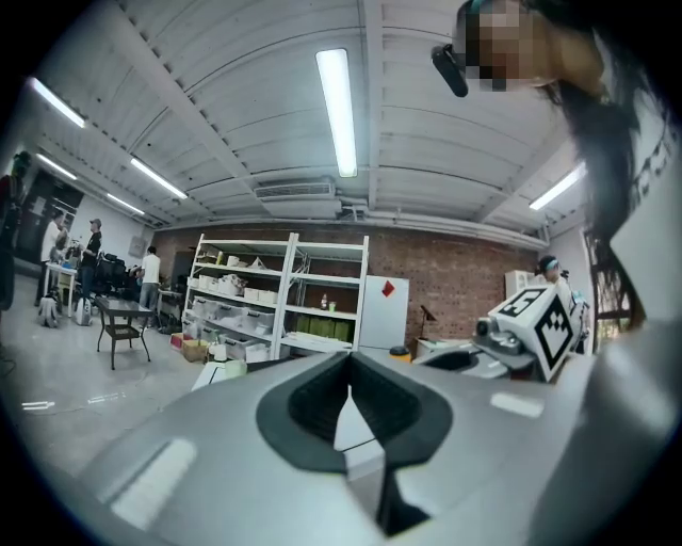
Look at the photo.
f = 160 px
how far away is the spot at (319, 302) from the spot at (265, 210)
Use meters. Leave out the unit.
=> 2.40
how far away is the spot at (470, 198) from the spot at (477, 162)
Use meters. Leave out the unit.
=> 0.78
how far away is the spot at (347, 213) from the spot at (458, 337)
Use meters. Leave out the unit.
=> 2.83
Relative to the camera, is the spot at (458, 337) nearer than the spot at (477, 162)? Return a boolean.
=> False
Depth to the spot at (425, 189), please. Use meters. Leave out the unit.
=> 2.16
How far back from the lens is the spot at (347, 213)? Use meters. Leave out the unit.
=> 2.76
